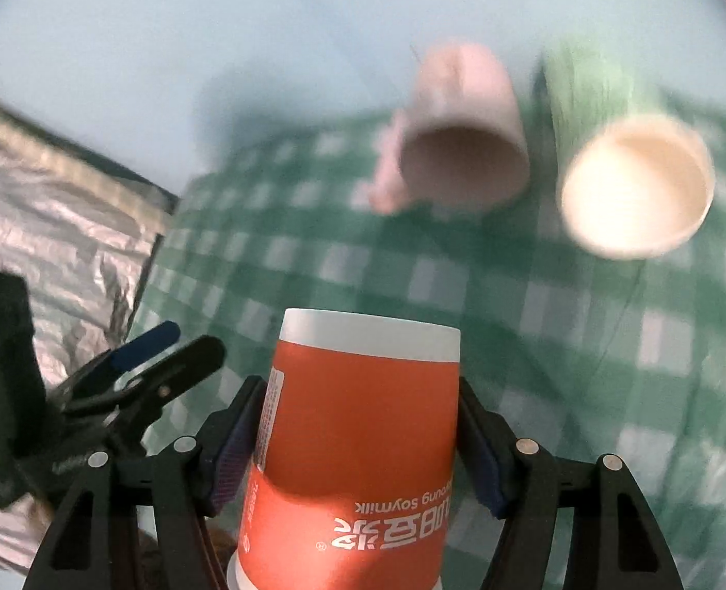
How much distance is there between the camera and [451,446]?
9.1 centimetres

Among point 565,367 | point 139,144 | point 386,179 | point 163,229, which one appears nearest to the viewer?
point 565,367

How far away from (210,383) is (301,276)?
130 mm

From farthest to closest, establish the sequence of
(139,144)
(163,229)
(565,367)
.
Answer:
(163,229) > (139,144) > (565,367)

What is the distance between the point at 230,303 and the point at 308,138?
0.195m

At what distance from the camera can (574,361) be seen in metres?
0.133

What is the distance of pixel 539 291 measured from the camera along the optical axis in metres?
0.155

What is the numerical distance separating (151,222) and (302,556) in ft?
1.963

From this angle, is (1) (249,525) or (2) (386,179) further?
(2) (386,179)

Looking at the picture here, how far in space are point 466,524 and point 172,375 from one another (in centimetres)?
16.2

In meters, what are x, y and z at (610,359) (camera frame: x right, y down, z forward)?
(0.124, 0.031, 0.124)

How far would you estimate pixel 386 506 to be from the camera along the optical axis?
0.071 meters

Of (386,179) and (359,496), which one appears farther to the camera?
(386,179)

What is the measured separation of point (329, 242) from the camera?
24.8cm

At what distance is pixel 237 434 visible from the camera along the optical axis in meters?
0.081

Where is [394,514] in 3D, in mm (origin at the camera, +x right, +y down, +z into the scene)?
(9, 59, 71)

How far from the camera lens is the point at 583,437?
0.384ft

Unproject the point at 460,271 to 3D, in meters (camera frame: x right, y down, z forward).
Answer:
(0.057, -0.014, 0.184)

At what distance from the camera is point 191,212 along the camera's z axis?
0.409m

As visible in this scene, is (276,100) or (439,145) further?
(276,100)

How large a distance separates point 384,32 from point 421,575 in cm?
31.4

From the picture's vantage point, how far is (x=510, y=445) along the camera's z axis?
0.248 ft

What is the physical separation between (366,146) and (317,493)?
26.9cm
